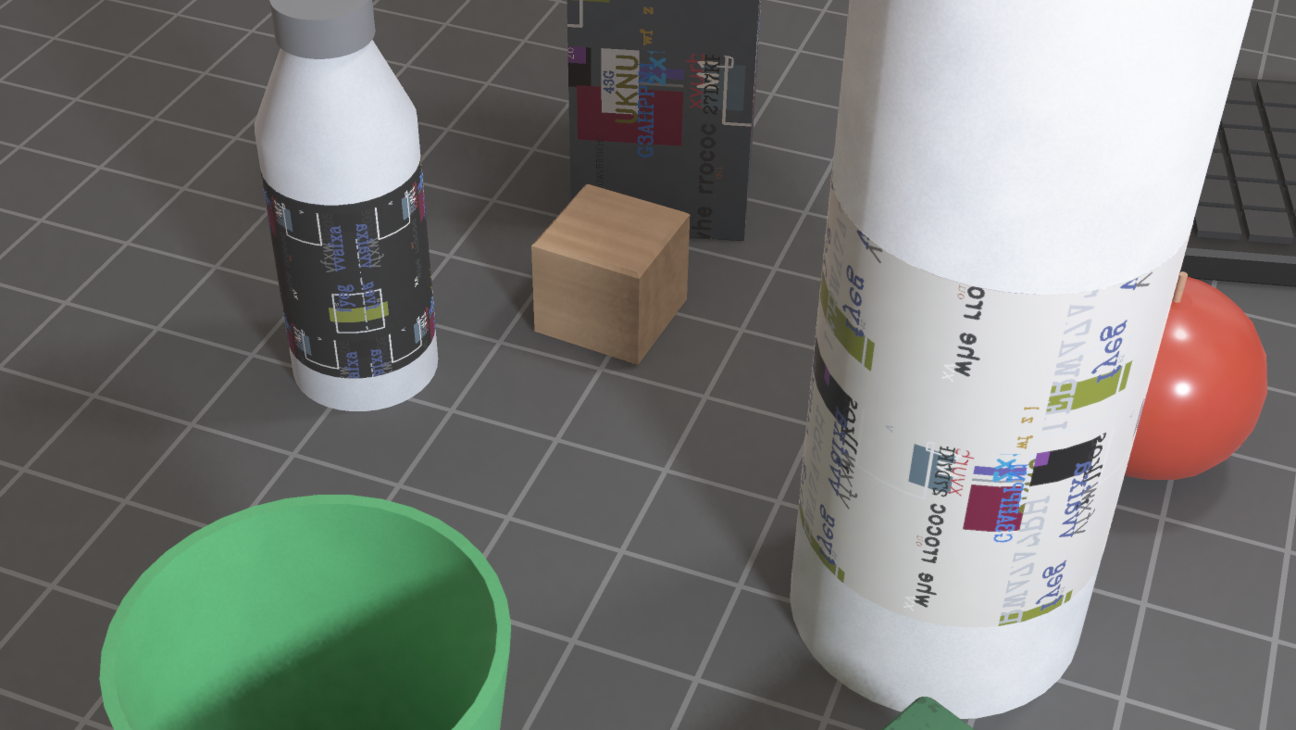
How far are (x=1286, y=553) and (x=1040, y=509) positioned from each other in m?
0.147

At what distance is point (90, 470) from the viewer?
0.564 metres

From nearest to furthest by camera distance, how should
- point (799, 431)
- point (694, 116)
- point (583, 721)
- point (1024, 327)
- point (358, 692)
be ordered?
point (1024, 327) → point (358, 692) → point (583, 721) → point (799, 431) → point (694, 116)

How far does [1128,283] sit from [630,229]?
0.236 meters

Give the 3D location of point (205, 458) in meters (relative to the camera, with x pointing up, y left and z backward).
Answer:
(-0.031, 0.146, -0.569)

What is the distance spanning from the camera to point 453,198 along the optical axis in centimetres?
68.2

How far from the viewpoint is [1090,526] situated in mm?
456

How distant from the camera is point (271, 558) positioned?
1.331ft

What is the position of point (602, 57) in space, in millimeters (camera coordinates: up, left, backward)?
(110, 16, -616)

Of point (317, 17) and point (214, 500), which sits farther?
point (214, 500)

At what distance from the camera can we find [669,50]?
2.005 feet

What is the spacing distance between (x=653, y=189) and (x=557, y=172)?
61 mm

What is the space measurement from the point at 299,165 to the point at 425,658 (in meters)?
0.175

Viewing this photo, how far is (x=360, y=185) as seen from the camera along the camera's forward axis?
52.9 centimetres

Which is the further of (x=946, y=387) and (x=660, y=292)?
(x=660, y=292)

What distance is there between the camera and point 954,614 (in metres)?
0.464

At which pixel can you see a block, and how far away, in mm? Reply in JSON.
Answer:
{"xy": [610, 272], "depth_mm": 585}

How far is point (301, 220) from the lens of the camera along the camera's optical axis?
1.762ft
